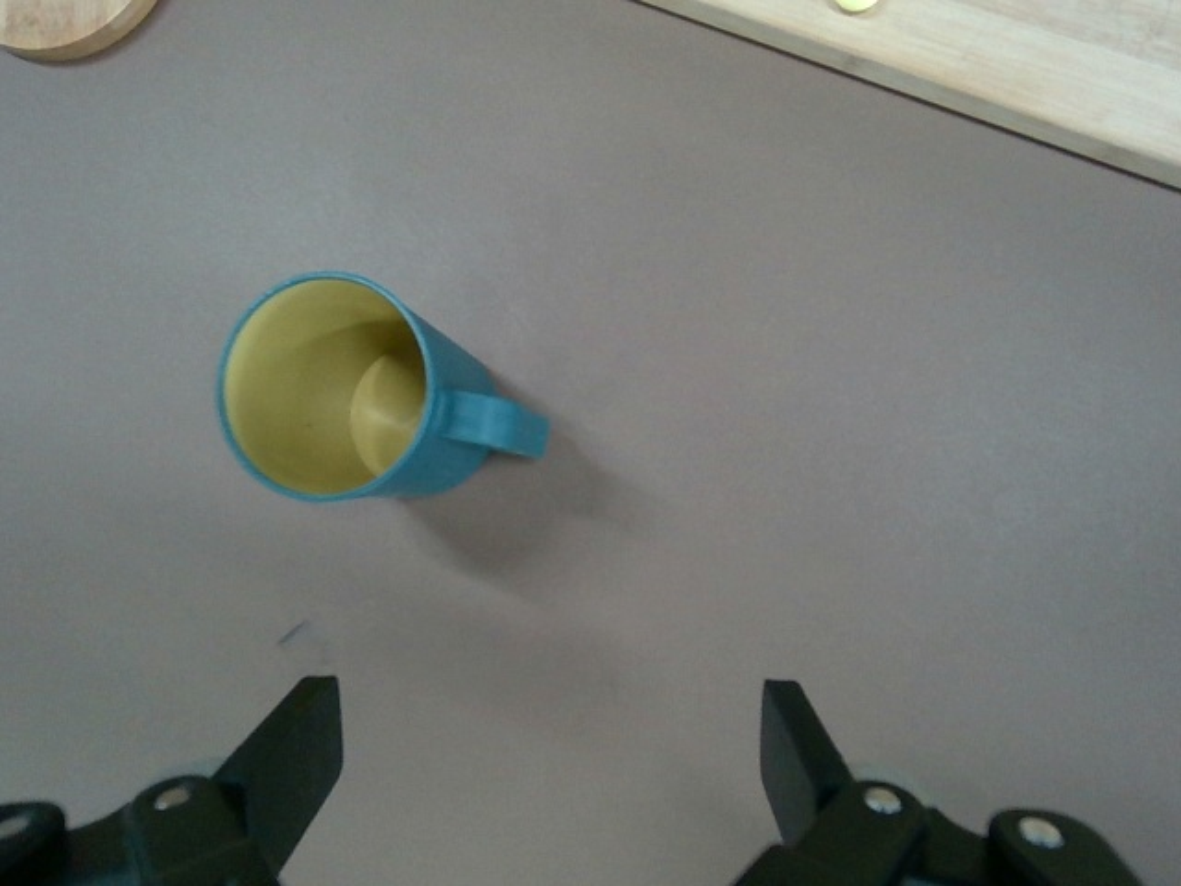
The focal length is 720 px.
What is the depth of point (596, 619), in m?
0.328
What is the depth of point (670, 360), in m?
0.332
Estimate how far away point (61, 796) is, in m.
0.360
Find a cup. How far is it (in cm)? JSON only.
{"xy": [345, 397], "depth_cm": 34.1}
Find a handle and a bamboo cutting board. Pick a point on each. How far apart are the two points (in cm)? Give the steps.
Handle: pixel (482, 419), depth ≈ 25.7 cm
Bamboo cutting board: pixel (1080, 74), depth ≈ 30.0 cm
Difference in the image plane ≈ 28.7 cm
Depth difference = 30.0 - 25.7 = 4.3 cm
Straight-line distance = sqrt(difference in the image plane^2 + depth difference^2) = sqrt(28.7^2 + 4.3^2) = 29.0 cm
